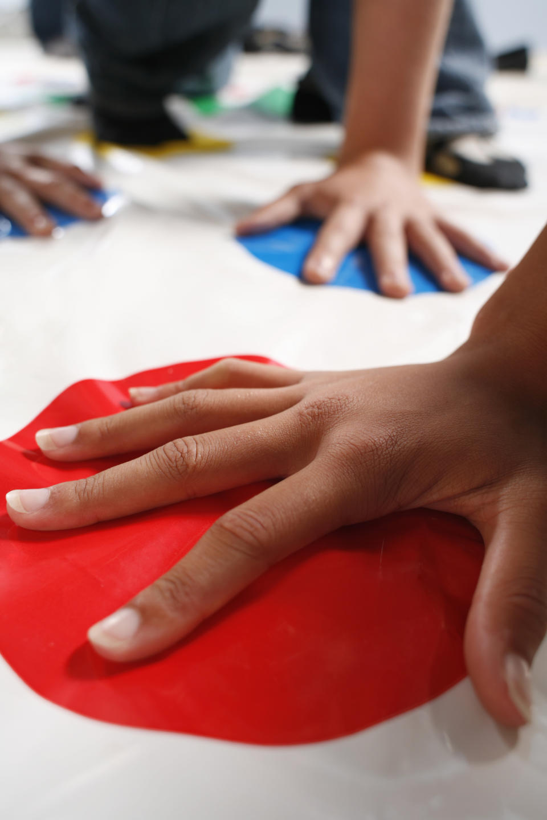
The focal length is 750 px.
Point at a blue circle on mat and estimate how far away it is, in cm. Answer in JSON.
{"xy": [351, 268], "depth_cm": 52.2}
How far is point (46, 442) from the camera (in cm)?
35.9
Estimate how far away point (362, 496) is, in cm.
32.1
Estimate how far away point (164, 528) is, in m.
0.33
